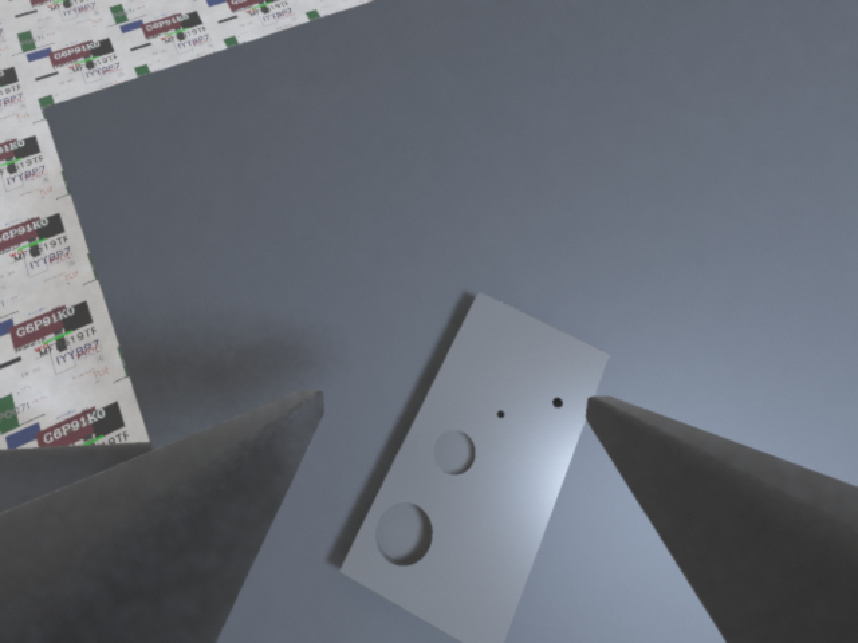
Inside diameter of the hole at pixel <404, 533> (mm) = 34
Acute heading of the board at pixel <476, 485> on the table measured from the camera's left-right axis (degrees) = 63
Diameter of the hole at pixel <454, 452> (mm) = 27
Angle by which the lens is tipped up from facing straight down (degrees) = 16
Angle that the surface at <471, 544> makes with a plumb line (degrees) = 90
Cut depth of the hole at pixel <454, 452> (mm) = 5
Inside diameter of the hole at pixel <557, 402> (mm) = 7
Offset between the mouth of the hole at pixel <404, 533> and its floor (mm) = 9
